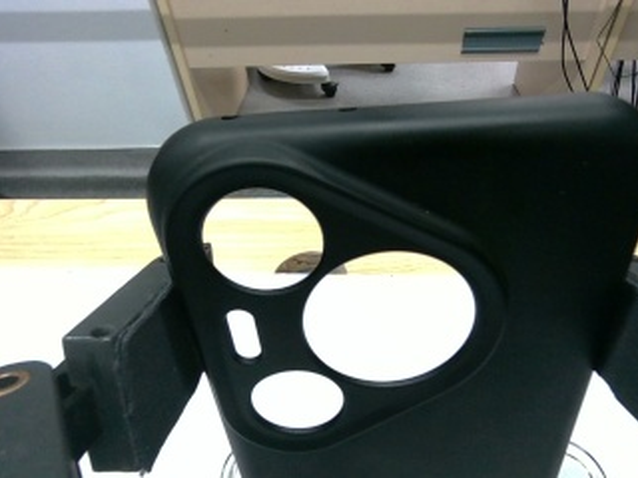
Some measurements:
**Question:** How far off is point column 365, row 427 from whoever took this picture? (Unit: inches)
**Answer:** I'd estimate 3.4 in.

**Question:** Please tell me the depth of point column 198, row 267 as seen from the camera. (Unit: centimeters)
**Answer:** Estimated at 7.3 cm.

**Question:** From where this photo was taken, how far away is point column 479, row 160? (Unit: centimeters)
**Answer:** I'd estimate 6.2 cm.

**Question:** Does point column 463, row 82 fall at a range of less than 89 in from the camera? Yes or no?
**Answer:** Yes.

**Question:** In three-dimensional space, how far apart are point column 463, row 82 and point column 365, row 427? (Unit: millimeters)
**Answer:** Just about 1950 mm.

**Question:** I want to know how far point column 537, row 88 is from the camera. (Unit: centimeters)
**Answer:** 147.7 cm from the camera.

